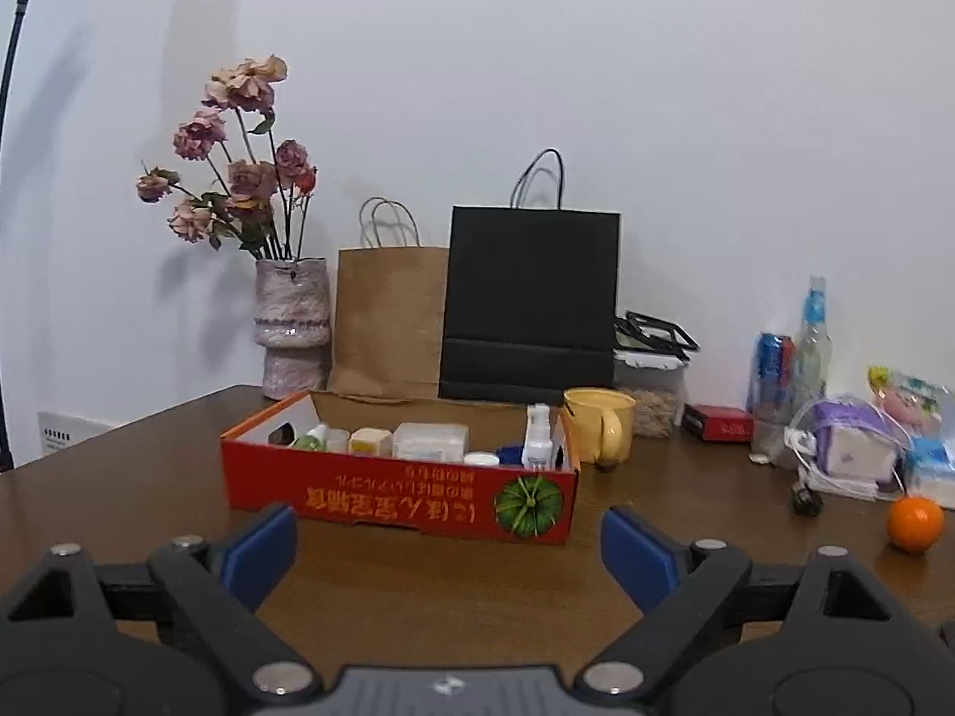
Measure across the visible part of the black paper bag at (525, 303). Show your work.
Actual size ≈ 25.5 cm
Edges: (445, 299), (616, 309)
Apparent size = √((616 − 445)² + (309 − 299)²) = 171 px
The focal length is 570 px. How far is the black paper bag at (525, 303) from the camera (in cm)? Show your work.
Depth = focal length × actual size / apparent size = 570 × 25.5 / 171 = 85.0 cm
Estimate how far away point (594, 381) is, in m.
0.804
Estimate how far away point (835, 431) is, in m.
0.570
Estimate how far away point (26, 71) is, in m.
1.119
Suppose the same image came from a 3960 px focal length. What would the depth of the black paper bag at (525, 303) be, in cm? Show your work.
Depth = focal length × actual size / apparent size = 3960 × 25.5 / 171 = 590.5 cm
